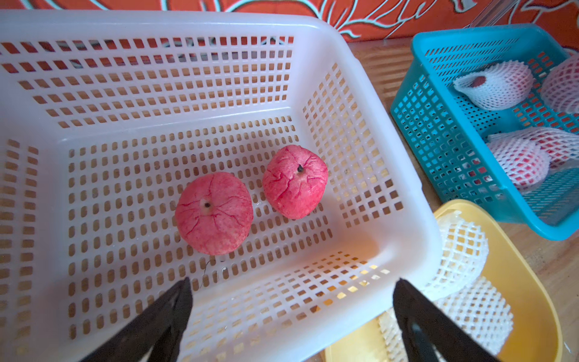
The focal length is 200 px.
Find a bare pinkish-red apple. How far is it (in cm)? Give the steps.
Pixel: (214, 213)
Edges: (206, 175), (222, 254)
Span in pixels = sqrt((222 - 206)**2 + (254 - 175)**2) = 81 px
Real span ~ 6.6 cm
Depth = focal length * real span / span in pixels = 200 * 6.6 / 81 = 16.3 cm
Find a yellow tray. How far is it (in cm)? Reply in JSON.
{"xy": [533, 343], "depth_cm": 21.0}
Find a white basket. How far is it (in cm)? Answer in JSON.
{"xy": [113, 130], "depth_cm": 22.8}
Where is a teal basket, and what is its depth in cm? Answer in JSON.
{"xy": [445, 127], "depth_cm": 26.2}
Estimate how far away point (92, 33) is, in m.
0.163
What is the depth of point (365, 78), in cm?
21.0
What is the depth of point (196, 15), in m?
0.188
